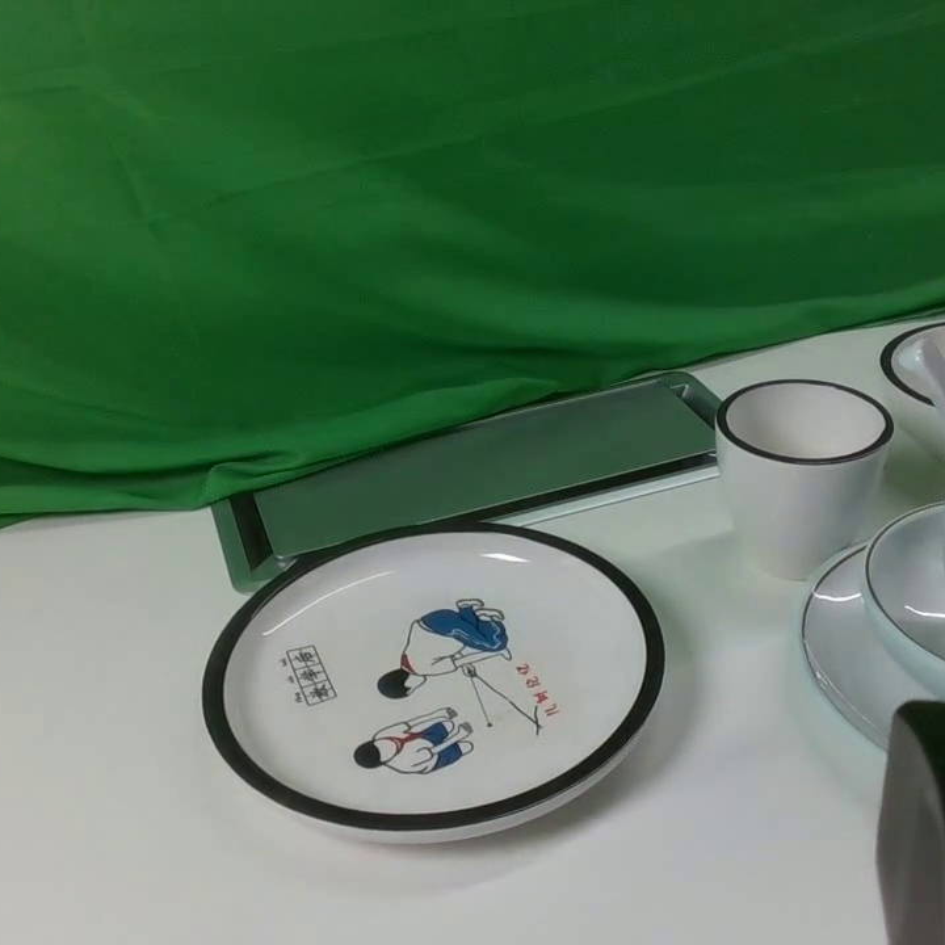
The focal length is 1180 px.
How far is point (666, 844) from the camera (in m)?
0.435
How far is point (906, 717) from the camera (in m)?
0.113
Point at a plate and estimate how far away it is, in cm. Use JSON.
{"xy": [436, 671], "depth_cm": 51.0}
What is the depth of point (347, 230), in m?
0.634
